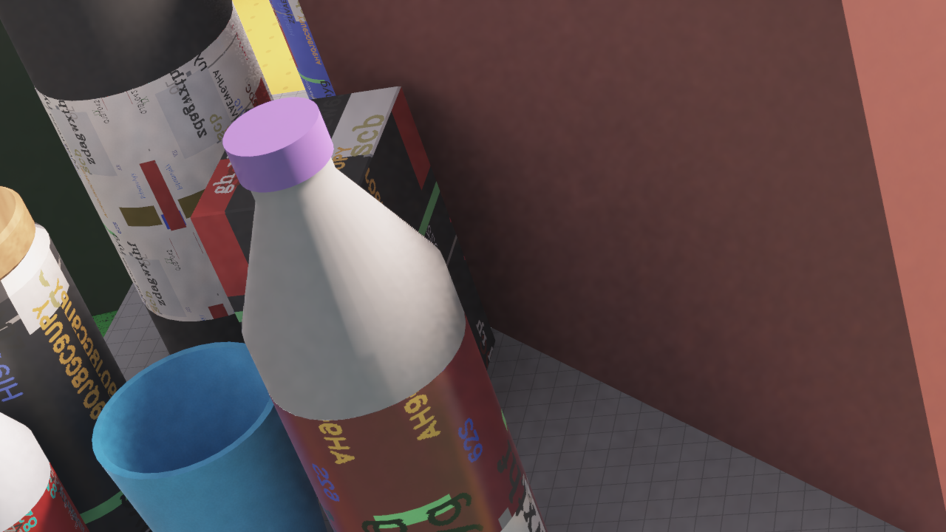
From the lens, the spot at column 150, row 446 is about 69 centimeters away.
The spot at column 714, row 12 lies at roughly 55 centimeters from the camera.
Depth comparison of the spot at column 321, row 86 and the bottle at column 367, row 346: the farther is the spot at column 321, row 86.
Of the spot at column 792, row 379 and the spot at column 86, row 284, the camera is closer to the spot at column 792, row 379.
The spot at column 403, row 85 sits 73 centimeters from the camera.
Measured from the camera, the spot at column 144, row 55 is 72 centimeters away.
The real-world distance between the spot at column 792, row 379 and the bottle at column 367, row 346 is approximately 16 centimeters.
